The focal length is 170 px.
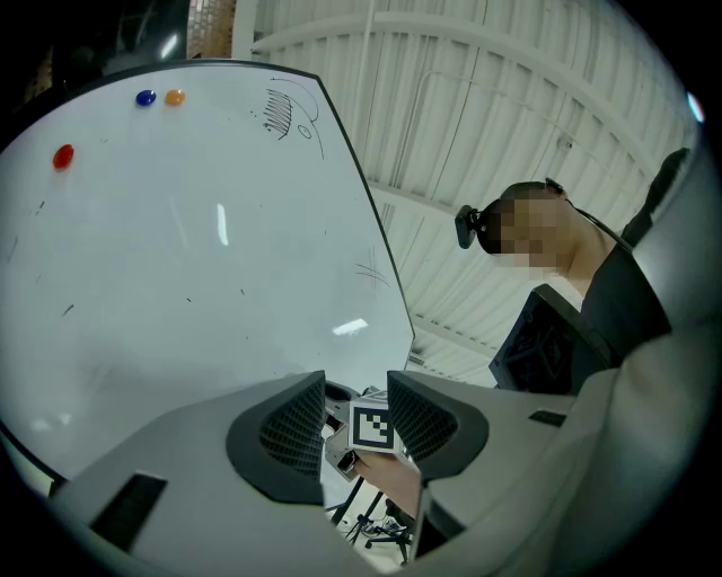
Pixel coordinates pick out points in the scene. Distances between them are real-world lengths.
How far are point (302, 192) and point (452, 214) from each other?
4.886 ft

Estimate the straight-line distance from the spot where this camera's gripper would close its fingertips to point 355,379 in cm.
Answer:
40.2

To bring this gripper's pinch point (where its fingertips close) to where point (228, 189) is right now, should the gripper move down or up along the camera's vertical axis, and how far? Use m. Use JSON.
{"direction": "up", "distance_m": 0.194}

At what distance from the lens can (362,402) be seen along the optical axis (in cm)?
19.1

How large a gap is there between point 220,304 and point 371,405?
0.768 ft

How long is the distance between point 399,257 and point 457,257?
698mm

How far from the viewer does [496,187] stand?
111.9cm

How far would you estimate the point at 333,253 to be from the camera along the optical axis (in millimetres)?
377

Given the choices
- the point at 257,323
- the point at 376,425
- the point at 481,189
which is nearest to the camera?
the point at 376,425

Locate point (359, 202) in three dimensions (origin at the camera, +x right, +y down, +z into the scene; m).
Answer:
(-0.001, -0.253, 0.465)

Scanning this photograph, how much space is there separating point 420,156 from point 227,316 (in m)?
1.750

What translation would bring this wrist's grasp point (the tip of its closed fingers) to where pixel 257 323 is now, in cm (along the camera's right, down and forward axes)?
(-16.2, 0.0, 12.3)

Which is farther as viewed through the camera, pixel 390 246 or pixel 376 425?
pixel 390 246

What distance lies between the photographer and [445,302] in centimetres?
230.9

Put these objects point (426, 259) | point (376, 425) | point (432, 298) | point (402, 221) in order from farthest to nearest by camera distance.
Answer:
point (432, 298) > point (426, 259) > point (402, 221) > point (376, 425)

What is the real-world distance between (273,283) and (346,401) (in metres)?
0.226

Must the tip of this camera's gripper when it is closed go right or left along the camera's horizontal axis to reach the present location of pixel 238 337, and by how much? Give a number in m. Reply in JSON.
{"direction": "left", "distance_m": 0.179}

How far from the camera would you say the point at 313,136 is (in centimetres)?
30.7

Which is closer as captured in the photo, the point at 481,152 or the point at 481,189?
the point at 481,152

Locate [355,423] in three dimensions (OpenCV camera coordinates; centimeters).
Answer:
(-0.5, 16.8, 17.9)

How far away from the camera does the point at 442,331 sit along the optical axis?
270.3cm

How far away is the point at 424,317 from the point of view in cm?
273.4

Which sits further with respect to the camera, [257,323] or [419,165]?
[419,165]

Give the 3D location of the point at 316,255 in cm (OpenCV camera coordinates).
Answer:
(-8.7, -6.8, 33.4)

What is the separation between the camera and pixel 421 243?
1.858 meters

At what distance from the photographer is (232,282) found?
0.665 feet

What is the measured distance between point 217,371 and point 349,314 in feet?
0.995
